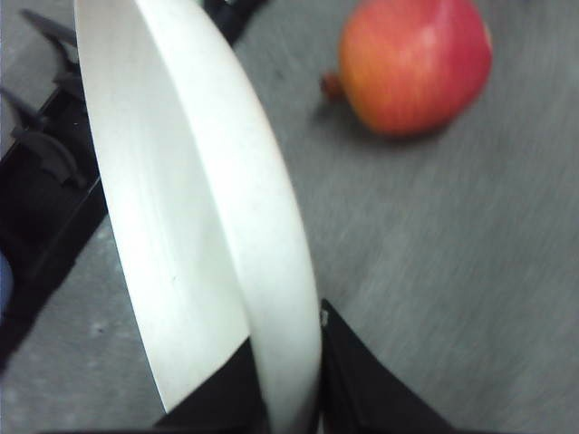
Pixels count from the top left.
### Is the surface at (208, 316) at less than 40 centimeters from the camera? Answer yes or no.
yes

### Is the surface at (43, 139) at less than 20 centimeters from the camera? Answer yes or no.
no

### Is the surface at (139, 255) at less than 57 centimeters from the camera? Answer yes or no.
yes

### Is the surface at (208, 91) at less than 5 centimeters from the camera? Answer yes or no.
no

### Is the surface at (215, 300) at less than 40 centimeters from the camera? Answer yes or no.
yes

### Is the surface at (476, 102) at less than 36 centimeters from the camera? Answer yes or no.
yes

